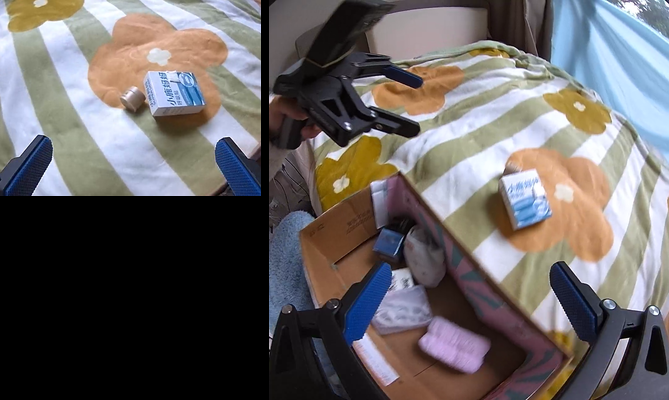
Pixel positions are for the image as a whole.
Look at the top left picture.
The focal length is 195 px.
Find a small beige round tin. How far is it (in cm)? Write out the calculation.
Pixel: (132, 96)
Edges: (124, 107), (141, 91)
Size in the image = sqrt((141 - 124)**2 + (107 - 91)**2) = 23 px
True size ~ 3.6 cm
Distance from the camera = focal length * true size / size in the image = 195 * 3.6 / 23 = 30.5 cm
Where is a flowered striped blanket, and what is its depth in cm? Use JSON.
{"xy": [58, 66], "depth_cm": 38.0}
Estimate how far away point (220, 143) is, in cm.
10.3
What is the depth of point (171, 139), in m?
0.28
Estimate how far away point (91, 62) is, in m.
0.39
